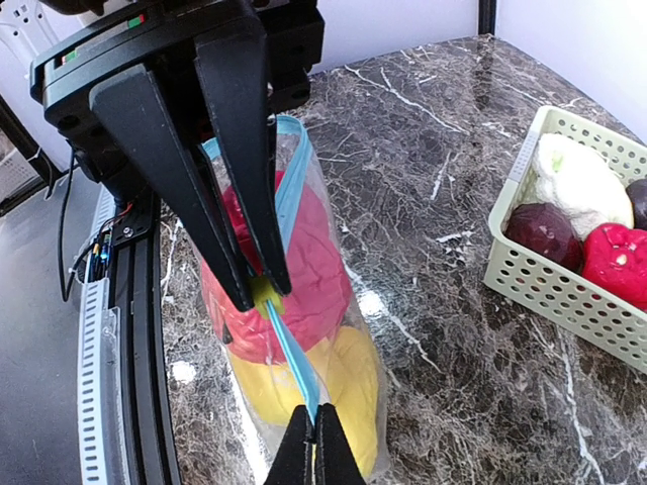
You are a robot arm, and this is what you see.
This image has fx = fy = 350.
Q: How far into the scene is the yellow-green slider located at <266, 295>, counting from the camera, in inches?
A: 4.2
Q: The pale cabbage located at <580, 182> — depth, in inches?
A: 9.3
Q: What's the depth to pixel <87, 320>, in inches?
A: 14.2
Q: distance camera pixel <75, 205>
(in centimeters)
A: 51.4
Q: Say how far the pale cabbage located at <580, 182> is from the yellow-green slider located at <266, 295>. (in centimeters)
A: 28.7
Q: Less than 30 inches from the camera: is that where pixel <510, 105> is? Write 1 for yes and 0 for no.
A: 1
